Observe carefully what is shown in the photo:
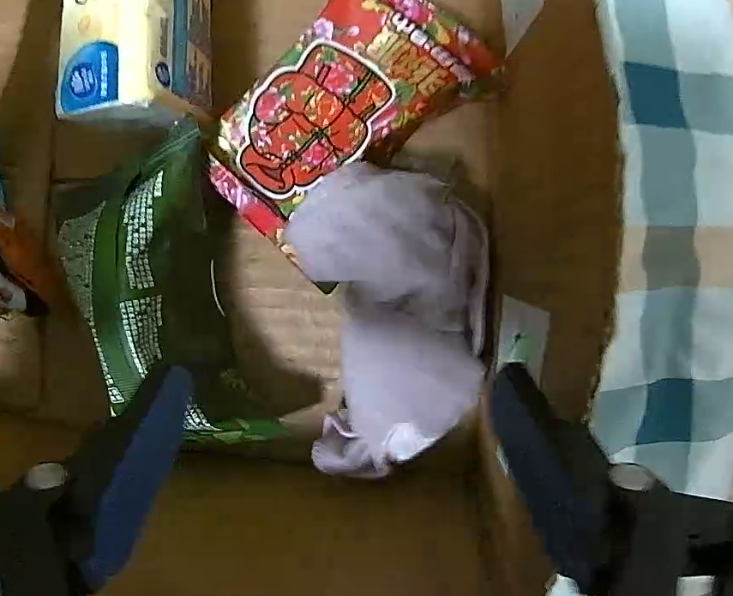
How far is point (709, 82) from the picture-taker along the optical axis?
188 mm

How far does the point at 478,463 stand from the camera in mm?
196

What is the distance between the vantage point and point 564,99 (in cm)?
11.8

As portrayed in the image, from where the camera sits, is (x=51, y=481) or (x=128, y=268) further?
(x=128, y=268)

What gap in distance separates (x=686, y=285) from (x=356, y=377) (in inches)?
5.87

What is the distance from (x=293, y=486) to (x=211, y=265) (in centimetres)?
9.0

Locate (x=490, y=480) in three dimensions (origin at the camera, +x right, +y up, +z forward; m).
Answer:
(0.043, -0.063, 0.171)

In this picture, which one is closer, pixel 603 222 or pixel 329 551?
pixel 603 222

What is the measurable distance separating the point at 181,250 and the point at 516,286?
4.38 inches

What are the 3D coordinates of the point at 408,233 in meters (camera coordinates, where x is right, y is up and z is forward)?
(0.012, 0.018, 0.148)

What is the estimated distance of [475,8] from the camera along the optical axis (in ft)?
0.624

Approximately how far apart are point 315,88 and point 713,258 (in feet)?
0.603

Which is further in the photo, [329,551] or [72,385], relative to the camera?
[72,385]

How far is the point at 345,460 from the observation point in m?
0.169

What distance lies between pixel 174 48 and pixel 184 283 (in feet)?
0.268

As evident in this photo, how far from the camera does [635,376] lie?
8.12 inches

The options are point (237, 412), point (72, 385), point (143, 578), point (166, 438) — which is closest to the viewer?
point (166, 438)

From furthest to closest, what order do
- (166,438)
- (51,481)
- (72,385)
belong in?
(72,385)
(166,438)
(51,481)

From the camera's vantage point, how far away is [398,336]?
16.2 centimetres

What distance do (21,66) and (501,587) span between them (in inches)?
11.57

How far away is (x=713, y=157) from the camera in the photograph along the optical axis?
0.632 feet

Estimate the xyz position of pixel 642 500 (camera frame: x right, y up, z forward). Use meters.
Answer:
(0.043, -0.033, 0.071)

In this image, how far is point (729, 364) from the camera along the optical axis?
203 millimetres
